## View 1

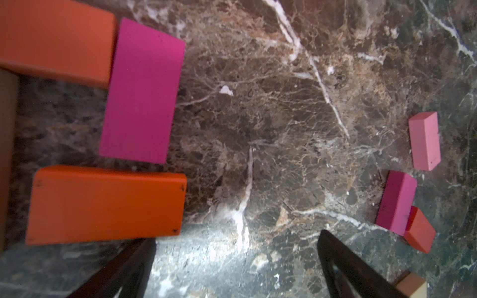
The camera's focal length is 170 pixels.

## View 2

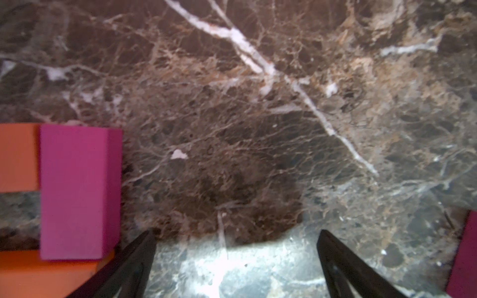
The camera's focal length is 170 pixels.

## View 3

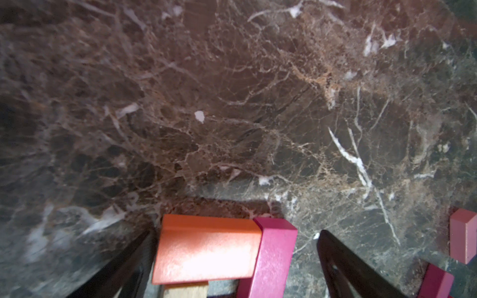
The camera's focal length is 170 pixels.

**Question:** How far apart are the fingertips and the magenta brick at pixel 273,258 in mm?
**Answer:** Distance is 36 millimetres.

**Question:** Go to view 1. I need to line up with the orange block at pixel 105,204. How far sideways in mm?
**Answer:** Approximately 58 millimetres to the left.

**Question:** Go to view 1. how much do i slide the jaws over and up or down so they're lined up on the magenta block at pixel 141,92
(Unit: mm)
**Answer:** 44 millimetres to the left and 73 millimetres up to line up with the magenta block at pixel 141,92.

